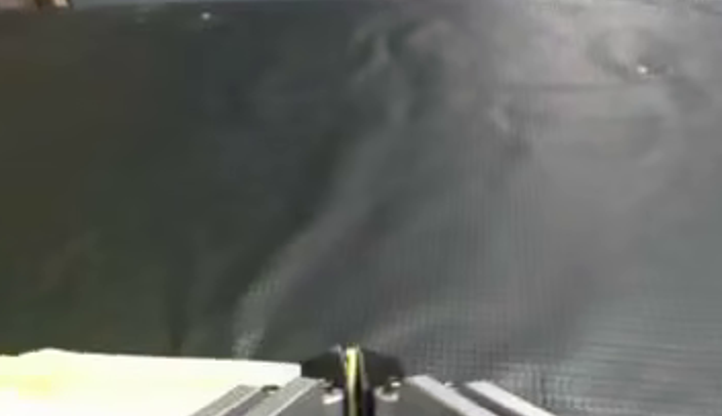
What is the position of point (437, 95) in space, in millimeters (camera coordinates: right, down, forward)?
(39, -59, 356)

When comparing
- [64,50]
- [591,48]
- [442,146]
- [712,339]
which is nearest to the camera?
[712,339]

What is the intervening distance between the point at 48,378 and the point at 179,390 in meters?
0.046

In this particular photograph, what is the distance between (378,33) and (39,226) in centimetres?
22.8

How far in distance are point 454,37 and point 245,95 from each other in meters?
0.128

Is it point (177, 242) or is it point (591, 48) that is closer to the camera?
point (177, 242)

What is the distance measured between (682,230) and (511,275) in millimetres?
68

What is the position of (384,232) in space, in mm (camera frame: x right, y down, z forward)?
(9, 10, 279)

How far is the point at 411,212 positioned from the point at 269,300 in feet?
0.237

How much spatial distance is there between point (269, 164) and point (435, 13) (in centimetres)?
17.4

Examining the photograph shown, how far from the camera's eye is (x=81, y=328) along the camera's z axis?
25.5 centimetres

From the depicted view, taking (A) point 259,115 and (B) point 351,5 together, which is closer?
(A) point 259,115

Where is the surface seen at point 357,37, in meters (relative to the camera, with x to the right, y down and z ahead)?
(-0.003, -0.105, 0.418)

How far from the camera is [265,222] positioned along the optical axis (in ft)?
0.963

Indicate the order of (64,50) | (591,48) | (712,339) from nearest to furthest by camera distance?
(712,339) → (591,48) → (64,50)

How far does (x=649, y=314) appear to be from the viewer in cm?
23.5

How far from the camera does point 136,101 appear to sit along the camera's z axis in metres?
0.390

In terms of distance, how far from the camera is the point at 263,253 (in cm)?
27.8

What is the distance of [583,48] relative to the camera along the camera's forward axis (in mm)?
377

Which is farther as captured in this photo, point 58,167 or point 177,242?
point 58,167

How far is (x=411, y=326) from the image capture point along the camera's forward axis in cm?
24.1

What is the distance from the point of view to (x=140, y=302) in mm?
263

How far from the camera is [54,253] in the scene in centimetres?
29.2
